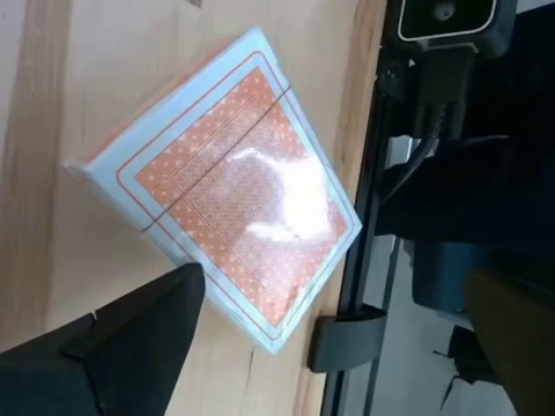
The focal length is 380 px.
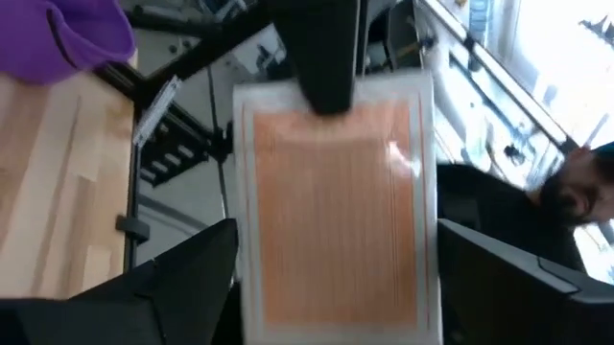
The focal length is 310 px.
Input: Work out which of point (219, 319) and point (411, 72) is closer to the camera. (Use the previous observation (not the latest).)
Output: Point (219, 319) is nearer the lens.
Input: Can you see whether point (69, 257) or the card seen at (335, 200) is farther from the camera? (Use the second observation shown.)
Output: Point (69, 257) is more distant.
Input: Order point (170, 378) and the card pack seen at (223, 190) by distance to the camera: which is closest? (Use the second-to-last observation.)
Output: That's point (170, 378).
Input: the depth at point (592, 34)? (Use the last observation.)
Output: Depth: 271.7 centimetres.
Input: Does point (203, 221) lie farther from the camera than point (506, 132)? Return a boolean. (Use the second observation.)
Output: false
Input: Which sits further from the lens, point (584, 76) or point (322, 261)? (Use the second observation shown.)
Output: Probably point (584, 76).
